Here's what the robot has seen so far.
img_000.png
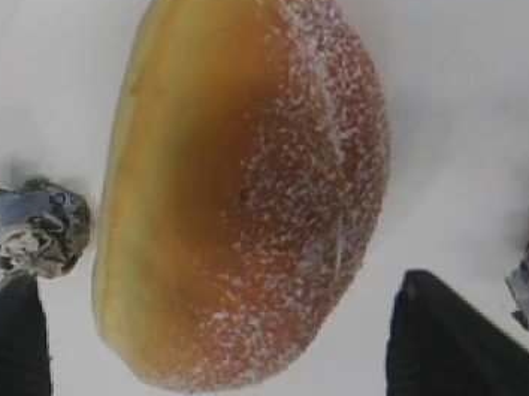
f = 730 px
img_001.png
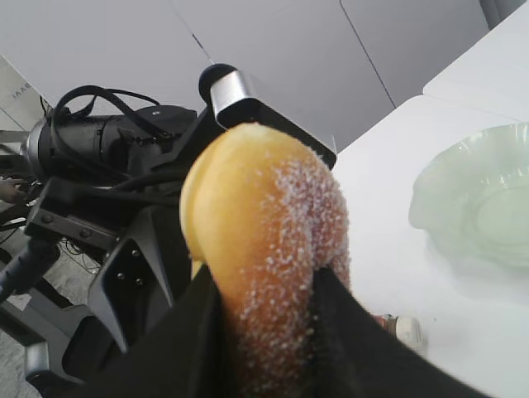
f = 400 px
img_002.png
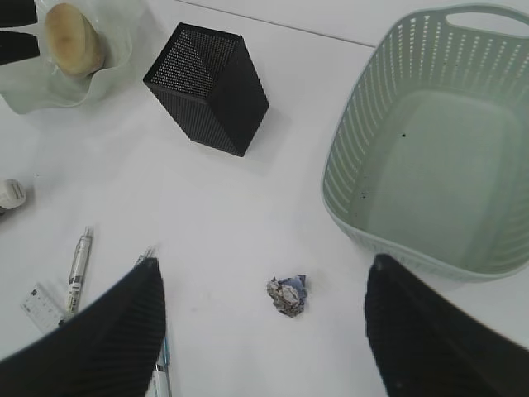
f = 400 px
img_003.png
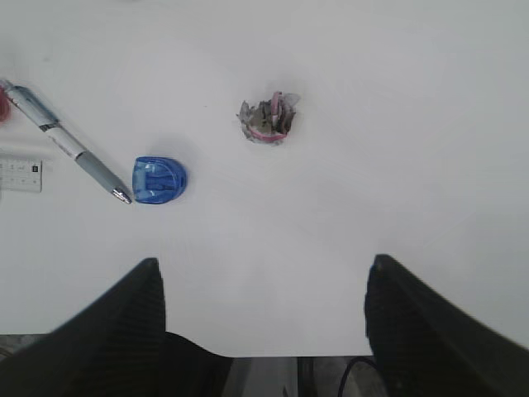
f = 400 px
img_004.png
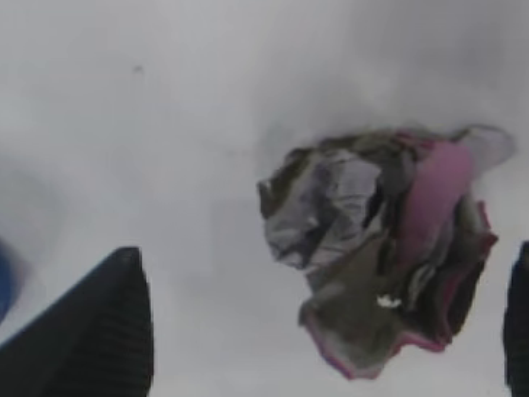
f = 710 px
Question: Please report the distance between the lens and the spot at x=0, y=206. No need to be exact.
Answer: 0.15 metres

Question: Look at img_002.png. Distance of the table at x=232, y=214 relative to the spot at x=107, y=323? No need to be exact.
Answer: 0.33 metres

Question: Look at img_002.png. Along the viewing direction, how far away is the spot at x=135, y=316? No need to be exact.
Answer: 0.10 metres

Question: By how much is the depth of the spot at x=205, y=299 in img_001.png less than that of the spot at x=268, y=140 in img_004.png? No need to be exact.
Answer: 0.05 metres

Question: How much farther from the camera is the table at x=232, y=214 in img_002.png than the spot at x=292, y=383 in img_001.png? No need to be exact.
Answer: 0.32 metres

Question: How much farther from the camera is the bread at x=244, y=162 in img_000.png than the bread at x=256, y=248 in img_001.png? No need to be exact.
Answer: 0.05 metres

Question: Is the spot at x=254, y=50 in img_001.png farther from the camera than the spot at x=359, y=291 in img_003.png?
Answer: yes

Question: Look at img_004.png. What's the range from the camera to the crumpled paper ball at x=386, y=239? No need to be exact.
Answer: 0.12 metres

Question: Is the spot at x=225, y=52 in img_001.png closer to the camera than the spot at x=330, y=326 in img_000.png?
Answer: no

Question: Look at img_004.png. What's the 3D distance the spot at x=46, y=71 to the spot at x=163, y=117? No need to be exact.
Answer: 0.02 metres

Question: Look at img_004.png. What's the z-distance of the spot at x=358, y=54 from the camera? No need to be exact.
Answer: 0.13 metres

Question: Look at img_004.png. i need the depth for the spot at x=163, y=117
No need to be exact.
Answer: 0.14 metres

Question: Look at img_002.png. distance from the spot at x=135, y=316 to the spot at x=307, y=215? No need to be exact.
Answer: 0.31 metres

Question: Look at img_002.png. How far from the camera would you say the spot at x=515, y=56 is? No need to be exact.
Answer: 0.34 metres

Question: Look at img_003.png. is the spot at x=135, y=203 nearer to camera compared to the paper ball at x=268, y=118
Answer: no

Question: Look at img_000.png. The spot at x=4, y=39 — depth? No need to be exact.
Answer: 0.21 metres

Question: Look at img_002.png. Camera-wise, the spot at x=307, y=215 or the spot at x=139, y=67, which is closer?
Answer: the spot at x=307, y=215

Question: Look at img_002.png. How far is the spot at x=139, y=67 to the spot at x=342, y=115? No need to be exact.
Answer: 0.32 metres

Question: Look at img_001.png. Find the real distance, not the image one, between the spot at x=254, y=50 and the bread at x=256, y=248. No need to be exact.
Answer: 1.18 metres

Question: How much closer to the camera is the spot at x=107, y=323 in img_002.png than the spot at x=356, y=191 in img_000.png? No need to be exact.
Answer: 0.07 metres

